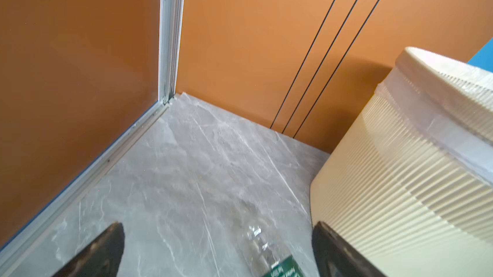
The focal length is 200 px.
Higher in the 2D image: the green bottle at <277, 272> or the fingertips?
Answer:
The fingertips.
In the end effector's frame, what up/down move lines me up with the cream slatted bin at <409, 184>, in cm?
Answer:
Down by 7.6 cm.
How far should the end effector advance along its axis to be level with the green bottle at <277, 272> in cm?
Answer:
Approx. 8.8 cm.
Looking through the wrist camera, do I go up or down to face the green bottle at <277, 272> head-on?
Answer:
Down.
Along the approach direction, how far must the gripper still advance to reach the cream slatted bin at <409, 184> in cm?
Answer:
Approx. 11.0 cm.
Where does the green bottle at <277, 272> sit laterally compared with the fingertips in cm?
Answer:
Right by 8.0 cm.
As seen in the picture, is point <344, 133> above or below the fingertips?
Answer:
Above.
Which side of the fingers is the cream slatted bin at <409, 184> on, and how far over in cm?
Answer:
Right by 22.5 cm.
